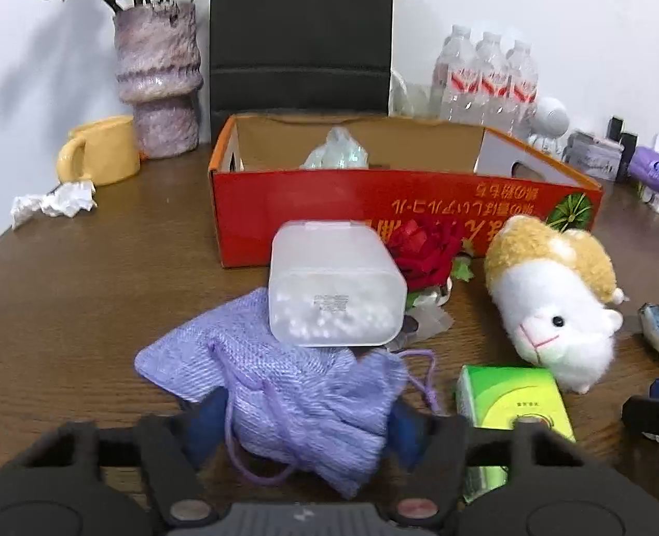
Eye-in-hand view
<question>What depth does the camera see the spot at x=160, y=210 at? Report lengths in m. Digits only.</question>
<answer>0.36</answer>
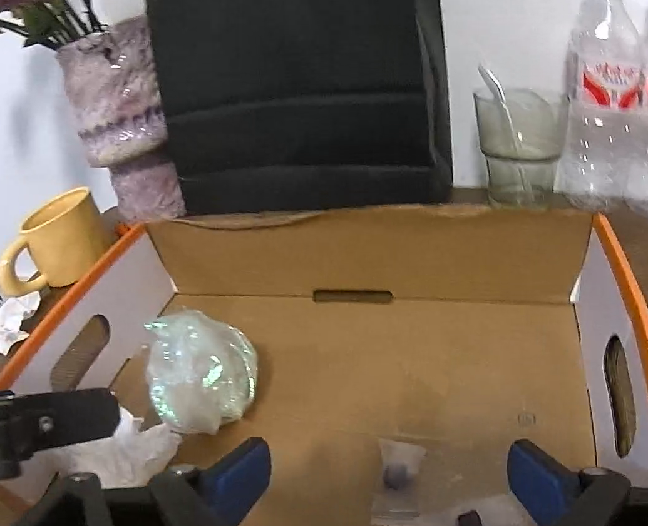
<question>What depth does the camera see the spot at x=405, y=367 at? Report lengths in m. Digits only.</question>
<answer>0.27</answer>
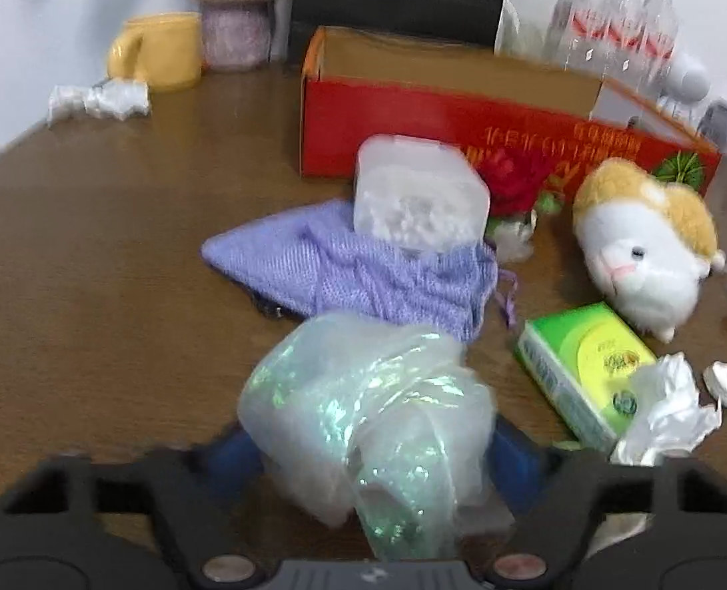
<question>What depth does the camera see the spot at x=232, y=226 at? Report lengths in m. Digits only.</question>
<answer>0.27</answer>
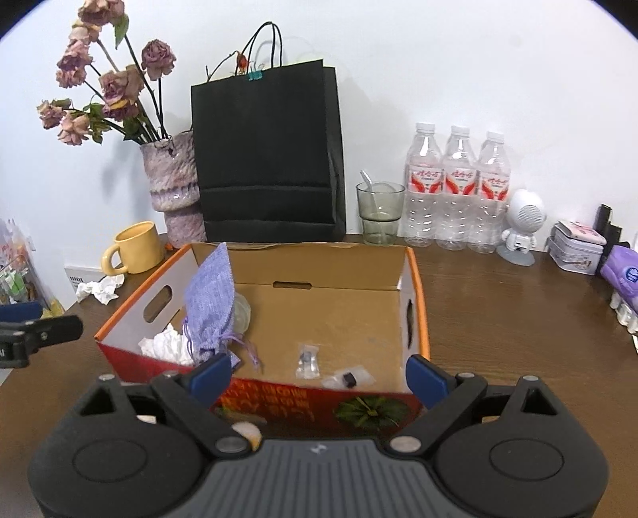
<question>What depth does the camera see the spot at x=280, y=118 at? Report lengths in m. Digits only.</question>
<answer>0.40</answer>
